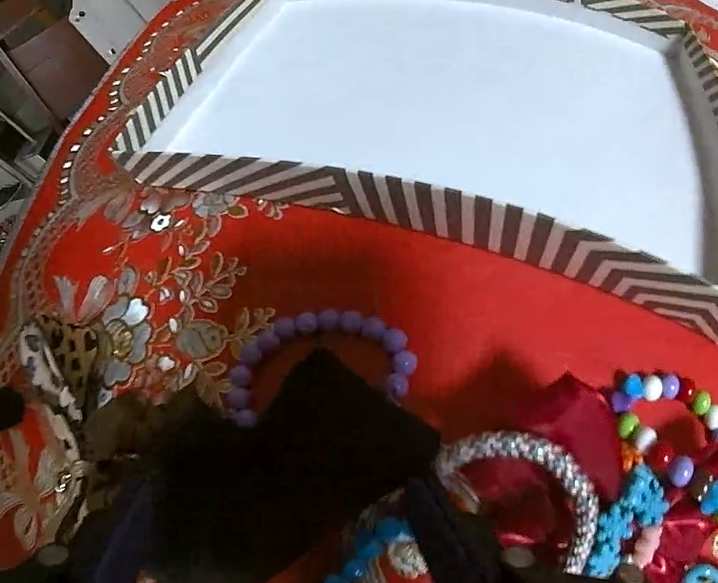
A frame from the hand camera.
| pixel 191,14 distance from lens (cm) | 36 |
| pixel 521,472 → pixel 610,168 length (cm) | 15 |
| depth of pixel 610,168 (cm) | 18 |
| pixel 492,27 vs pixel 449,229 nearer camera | pixel 449,229 |
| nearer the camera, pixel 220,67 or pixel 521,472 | pixel 521,472 |
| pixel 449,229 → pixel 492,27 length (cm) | 18 |
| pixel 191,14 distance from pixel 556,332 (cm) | 45 |
